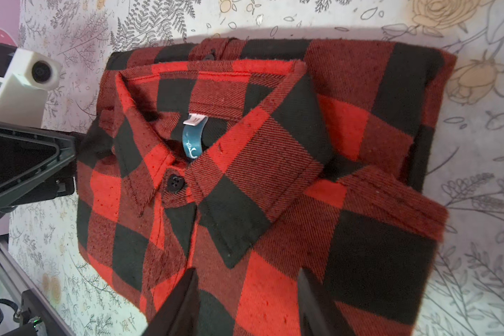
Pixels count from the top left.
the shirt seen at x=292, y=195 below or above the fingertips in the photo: above
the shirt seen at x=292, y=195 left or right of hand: right
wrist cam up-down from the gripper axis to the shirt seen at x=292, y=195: 16 mm up
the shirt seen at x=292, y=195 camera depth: 116 mm
